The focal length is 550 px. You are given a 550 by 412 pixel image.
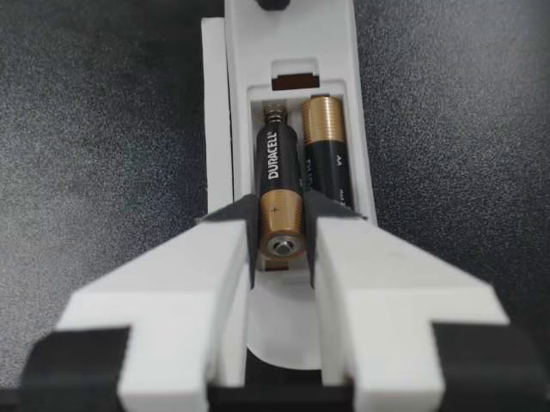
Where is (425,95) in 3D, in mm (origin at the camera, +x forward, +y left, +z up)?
(204, -57, 44)

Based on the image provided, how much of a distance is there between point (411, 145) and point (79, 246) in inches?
4.83

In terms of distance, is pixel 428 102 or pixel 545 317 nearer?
pixel 545 317

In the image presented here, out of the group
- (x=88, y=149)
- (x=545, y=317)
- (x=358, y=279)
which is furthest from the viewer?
(x=88, y=149)

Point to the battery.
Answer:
[281,202]

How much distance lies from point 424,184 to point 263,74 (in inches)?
2.69

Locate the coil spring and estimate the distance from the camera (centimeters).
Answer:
[273, 108], 18.1 centimeters

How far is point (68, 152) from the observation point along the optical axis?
0.655 ft

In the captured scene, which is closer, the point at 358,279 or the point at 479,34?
the point at 358,279

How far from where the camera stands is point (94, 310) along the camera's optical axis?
0.215 feet

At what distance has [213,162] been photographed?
195 mm

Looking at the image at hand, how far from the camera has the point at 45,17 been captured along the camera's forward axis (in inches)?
8.53

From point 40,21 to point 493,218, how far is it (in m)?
0.187

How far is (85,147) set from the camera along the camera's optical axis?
20.0cm

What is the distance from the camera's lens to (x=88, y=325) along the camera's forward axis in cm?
6.3

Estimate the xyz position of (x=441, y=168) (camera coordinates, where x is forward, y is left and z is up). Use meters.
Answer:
(0.195, -0.060, 0.016)

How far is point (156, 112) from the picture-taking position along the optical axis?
20.4cm

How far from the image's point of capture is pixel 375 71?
0.679 feet

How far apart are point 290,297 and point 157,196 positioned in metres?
0.064
